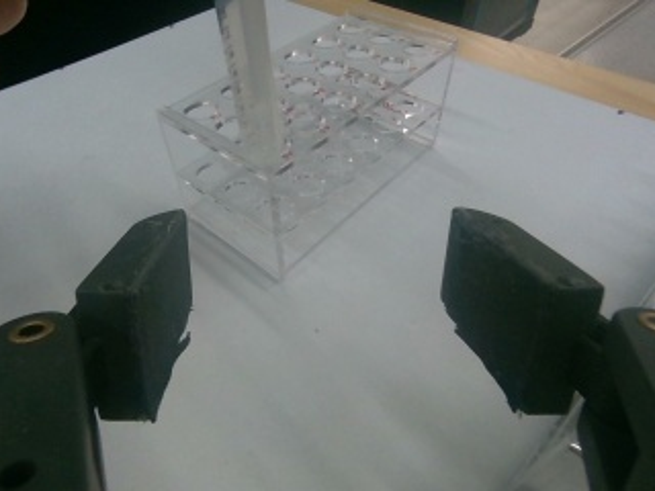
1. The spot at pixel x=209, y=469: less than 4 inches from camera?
nope
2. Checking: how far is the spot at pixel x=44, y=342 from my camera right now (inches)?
2.4 inches
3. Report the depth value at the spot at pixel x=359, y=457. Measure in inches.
7.0 inches
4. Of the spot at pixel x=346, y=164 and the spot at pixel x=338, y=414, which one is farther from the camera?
the spot at pixel x=346, y=164
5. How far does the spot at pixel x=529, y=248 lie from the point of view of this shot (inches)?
3.3 inches
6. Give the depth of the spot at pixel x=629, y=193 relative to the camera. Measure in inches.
11.1 inches
